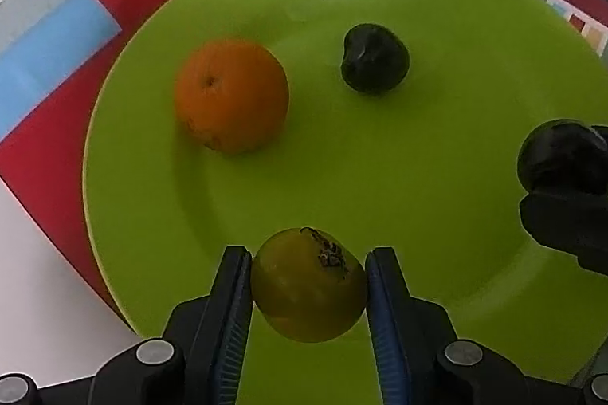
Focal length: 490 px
[request] the small orange citrus seen at (232, 87) how wide
1. 8.5 cm 2. 4.1 cm
[reply] 2. 4.1 cm
[request] Estimate how far the small orange citrus seen at (232, 87) lies from the round lime-green plate seen at (413, 169) in the physical scene.
1. 27.7 cm 2. 14.4 cm 3. 7.5 cm
[reply] 3. 7.5 cm
[request] From where this photo was taken, how far away is the round lime-green plate?
1. 18.4 cm 2. 11.0 cm 3. 6.5 cm 4. 30.9 cm
[reply] 1. 18.4 cm
